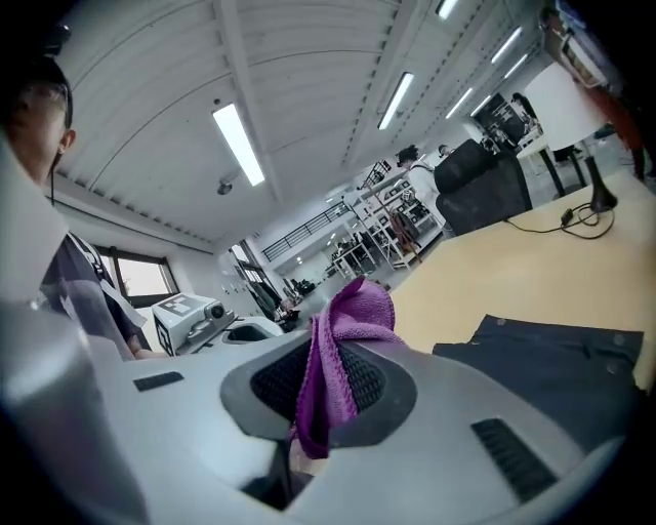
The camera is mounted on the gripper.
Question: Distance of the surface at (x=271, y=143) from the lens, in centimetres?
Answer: About 187.7 centimetres.

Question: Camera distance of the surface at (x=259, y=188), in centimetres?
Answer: About 263.8 centimetres.

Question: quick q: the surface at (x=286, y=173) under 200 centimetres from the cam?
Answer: Nope.

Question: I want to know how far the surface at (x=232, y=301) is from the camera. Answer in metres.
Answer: About 2.090 metres.

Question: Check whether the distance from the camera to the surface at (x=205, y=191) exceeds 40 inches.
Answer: Yep.

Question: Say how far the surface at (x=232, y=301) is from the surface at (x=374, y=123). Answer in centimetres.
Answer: About 410.1 centimetres.

